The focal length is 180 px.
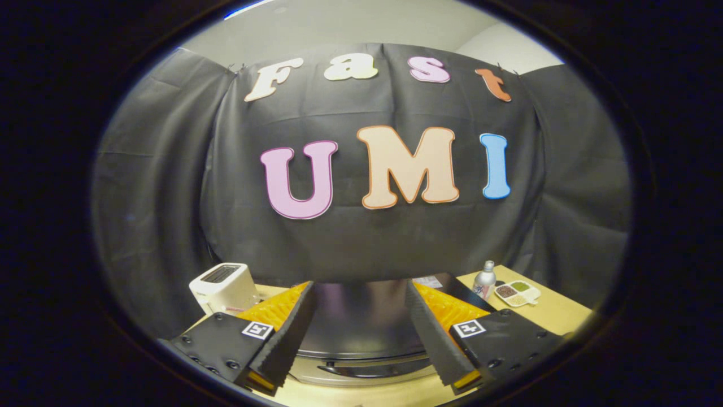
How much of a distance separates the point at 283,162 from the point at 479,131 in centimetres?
77.7

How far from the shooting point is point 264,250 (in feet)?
2.19

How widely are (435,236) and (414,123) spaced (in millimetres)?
473

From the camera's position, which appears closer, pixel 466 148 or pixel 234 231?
pixel 466 148

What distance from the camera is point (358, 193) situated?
61.3 cm

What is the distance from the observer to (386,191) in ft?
1.98

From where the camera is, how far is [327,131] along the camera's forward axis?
0.59 metres

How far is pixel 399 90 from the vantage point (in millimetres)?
555

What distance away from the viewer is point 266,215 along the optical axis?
2.121 feet

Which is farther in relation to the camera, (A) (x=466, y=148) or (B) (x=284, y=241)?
(B) (x=284, y=241)

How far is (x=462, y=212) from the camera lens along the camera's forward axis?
61.8 cm

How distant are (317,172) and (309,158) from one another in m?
0.07

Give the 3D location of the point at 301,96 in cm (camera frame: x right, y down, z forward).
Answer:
(-26.1, -54.0, 58.3)

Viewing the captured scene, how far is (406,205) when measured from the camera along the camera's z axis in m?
0.61

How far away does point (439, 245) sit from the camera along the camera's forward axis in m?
0.64

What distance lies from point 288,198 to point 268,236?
0.20 meters

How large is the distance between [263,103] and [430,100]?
0.71 metres

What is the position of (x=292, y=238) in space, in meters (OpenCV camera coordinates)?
(-0.278, 0.120, 0.656)

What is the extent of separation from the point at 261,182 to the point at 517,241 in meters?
1.18

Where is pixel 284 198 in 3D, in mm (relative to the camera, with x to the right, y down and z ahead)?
(-299, -53, 635)
